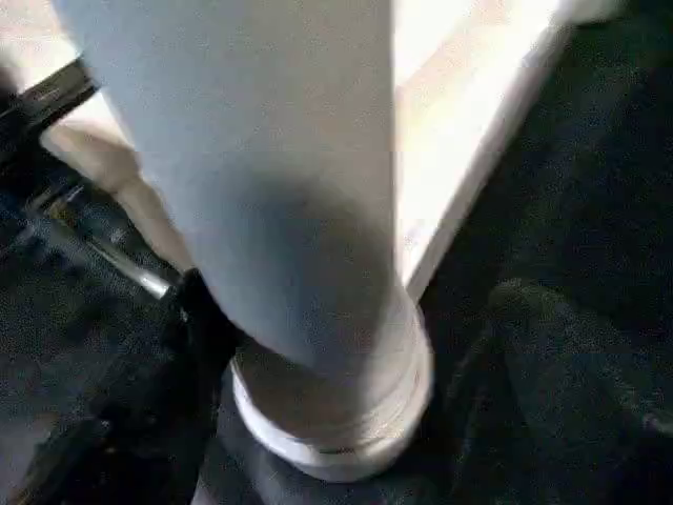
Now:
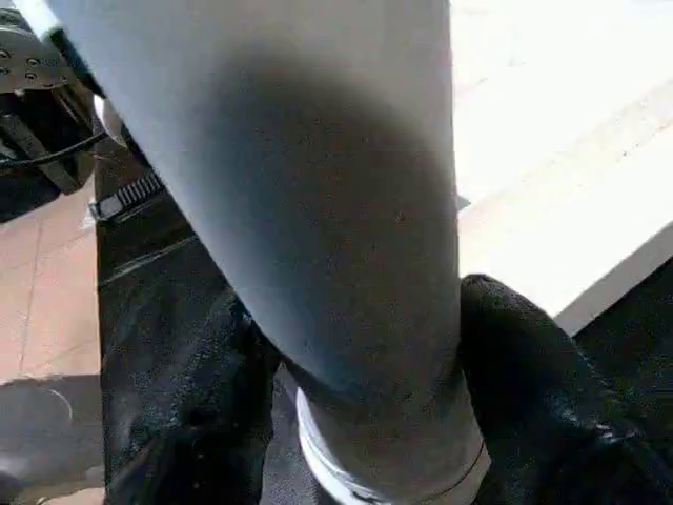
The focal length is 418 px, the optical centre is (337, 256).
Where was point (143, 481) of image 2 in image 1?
on the gripper
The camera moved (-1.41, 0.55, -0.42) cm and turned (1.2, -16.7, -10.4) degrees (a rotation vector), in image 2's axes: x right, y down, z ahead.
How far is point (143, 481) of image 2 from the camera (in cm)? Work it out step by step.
In image 1: it moves with the camera, so can't triangulate
Depth ≈ 5.9 cm
